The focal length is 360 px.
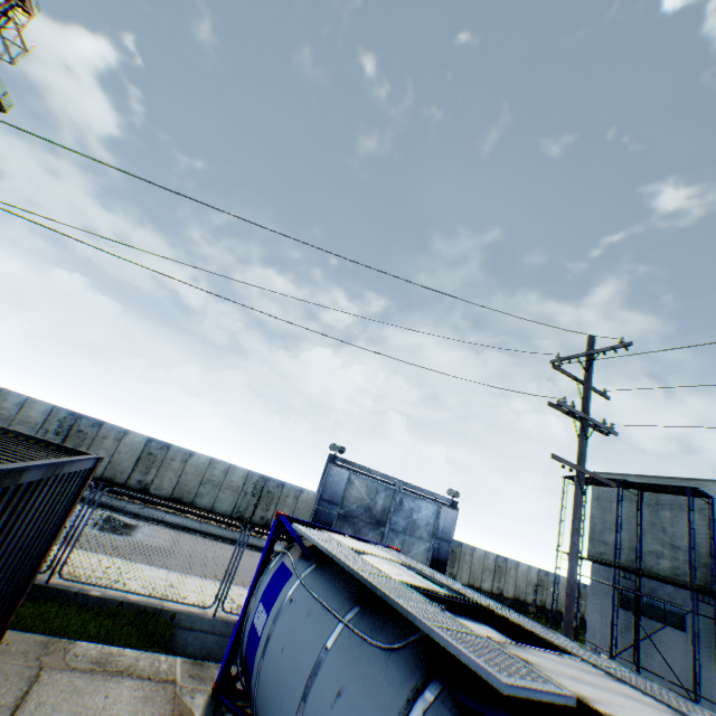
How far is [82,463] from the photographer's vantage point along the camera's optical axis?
18.0 feet

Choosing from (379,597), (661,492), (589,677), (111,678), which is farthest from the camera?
(661,492)

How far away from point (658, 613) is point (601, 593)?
2.70 meters

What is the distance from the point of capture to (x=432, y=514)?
27.4m

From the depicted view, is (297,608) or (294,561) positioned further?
(294,561)

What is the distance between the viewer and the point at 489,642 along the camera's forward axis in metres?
2.96

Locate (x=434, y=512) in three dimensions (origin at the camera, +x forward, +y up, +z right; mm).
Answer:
(27547, -11923, 5897)

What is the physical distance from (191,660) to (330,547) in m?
4.55

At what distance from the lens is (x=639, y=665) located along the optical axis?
17.5 m

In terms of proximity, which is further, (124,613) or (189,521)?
(189,521)

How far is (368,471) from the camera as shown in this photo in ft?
86.3

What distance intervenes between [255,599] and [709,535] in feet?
72.3

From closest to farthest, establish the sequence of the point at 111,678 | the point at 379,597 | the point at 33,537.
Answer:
1. the point at 379,597
2. the point at 33,537
3. the point at 111,678

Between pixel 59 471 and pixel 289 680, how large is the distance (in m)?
3.82

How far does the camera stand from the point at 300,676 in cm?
400

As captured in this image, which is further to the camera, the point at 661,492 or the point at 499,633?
the point at 661,492

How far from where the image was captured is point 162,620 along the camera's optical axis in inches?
338

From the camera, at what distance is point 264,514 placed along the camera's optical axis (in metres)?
22.5

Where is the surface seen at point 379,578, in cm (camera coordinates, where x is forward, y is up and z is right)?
(409, -252, 25)

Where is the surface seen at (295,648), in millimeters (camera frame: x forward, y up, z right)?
(4383, -3554, -760)

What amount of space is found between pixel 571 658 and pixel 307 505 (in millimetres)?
22112

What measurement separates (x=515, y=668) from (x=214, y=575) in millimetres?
13318

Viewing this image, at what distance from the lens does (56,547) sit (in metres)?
10.1
